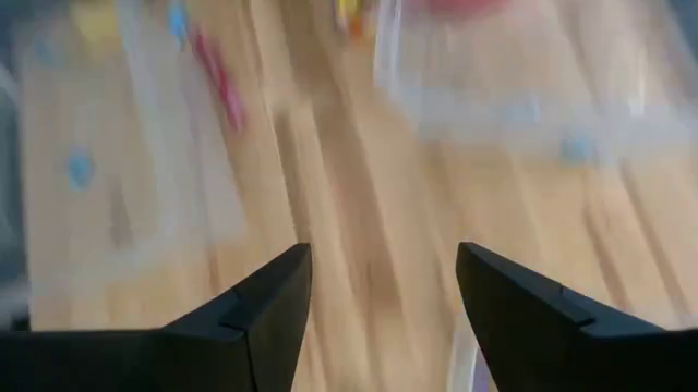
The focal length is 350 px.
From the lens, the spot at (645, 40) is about 0.33 m away.
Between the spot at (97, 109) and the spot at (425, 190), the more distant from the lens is the spot at (97, 109).
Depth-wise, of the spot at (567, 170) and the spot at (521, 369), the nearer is the spot at (521, 369).
